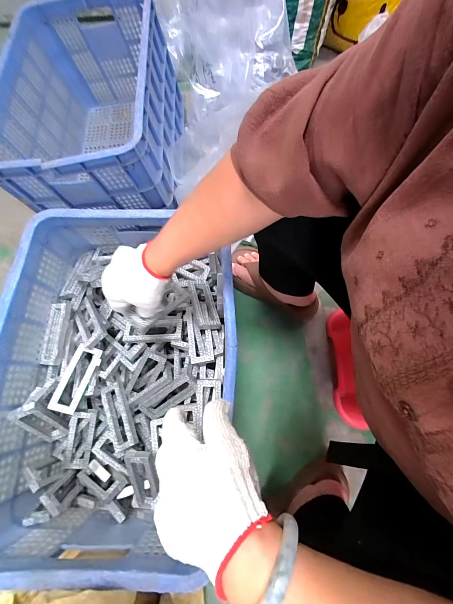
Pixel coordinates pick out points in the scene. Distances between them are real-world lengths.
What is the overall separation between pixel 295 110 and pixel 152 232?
397mm

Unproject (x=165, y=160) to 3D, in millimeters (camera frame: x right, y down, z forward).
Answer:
(-145, -341, 649)

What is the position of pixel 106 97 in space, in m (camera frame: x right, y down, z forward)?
(-0.380, -0.653, 0.853)

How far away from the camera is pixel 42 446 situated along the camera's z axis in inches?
21.33

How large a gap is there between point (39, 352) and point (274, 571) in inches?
20.22

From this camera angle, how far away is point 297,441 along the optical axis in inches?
25.46

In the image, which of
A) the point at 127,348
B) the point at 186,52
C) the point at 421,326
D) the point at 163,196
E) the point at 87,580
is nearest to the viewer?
the point at 421,326

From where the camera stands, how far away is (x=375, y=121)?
163 mm

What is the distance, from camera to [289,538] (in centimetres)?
19.1

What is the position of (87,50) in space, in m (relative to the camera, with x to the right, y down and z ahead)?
(-0.378, -0.686, 0.723)

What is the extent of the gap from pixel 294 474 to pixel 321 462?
6.4 cm

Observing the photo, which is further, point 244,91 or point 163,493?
point 244,91

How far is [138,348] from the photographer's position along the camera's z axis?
1.763 ft

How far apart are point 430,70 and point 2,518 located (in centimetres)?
70.4

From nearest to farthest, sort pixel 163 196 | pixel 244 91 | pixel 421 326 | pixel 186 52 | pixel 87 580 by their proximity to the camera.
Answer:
pixel 421 326 → pixel 87 580 → pixel 163 196 → pixel 244 91 → pixel 186 52

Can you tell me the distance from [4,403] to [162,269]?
1.106 ft

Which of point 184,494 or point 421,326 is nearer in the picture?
point 421,326

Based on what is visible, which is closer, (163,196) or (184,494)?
(184,494)

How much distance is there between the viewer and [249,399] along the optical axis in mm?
673

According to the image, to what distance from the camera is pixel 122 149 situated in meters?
0.483

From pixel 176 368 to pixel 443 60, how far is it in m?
0.525

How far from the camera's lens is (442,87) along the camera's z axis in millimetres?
126

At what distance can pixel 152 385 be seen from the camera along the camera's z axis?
1.699ft
